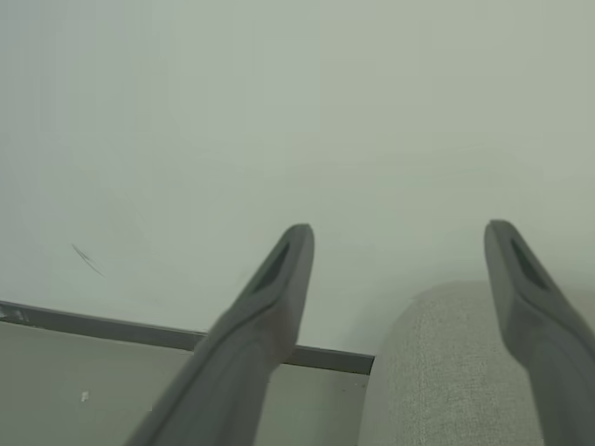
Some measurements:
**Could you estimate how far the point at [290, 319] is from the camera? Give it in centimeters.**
Approximately 9.0 cm.

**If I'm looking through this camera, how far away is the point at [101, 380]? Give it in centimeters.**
Depth: 70.9 cm.

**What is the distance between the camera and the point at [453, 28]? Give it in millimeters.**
384 mm from the camera.

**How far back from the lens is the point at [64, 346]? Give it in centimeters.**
Roughly 76.7 cm.

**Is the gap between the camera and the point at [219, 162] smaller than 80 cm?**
yes

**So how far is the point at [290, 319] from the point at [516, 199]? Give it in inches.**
Best guess: 17.6 in.

